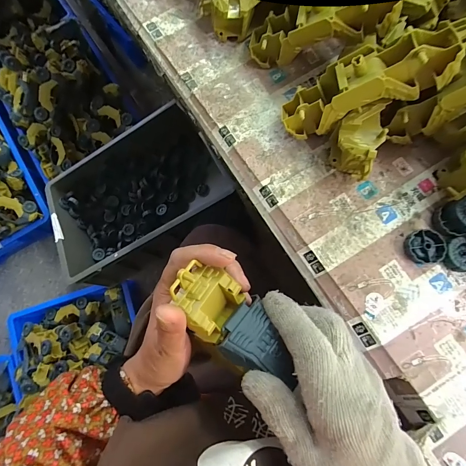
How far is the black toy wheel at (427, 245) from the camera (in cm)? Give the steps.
Edges: (403, 246), (447, 246)
Physical size ≈ 5.0 cm
Size in the image = 447 - 403 = 44 px
Focal length ≈ 290 px
Distance = focal length × physical size / size in the image = 290 × 5.0 / 44 = 33.0 cm
